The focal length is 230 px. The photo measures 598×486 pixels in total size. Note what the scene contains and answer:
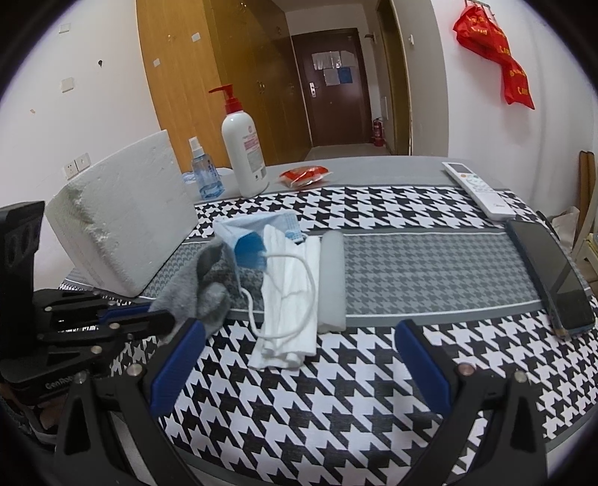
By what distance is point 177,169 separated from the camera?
283 mm

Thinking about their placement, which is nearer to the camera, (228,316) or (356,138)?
(228,316)

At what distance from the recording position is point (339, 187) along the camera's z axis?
34.2cm

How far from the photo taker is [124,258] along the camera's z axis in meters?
0.205

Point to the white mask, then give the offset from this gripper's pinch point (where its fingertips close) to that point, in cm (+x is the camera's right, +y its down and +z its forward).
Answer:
[288, 299], offset (-0.9, -0.6, 2.5)

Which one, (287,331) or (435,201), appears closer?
(287,331)

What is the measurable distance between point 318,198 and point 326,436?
0.959ft

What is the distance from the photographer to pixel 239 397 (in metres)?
0.128

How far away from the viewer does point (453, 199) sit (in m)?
0.266

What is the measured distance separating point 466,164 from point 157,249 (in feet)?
1.926

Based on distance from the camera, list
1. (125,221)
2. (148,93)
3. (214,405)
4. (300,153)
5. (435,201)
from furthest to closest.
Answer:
(300,153) → (148,93) → (435,201) → (125,221) → (214,405)

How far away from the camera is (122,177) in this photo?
192mm

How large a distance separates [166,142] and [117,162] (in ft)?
0.295

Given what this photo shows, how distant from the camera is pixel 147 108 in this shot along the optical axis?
1.100 meters

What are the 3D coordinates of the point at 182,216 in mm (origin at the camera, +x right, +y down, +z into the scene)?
(-172, -56, 304)

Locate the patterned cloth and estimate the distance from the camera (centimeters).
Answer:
(374, 393), 11.6 centimeters

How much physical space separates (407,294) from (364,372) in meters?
0.074

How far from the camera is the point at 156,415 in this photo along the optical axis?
0.052m

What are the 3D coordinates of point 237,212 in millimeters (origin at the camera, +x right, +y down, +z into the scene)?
(-96, -65, 343)
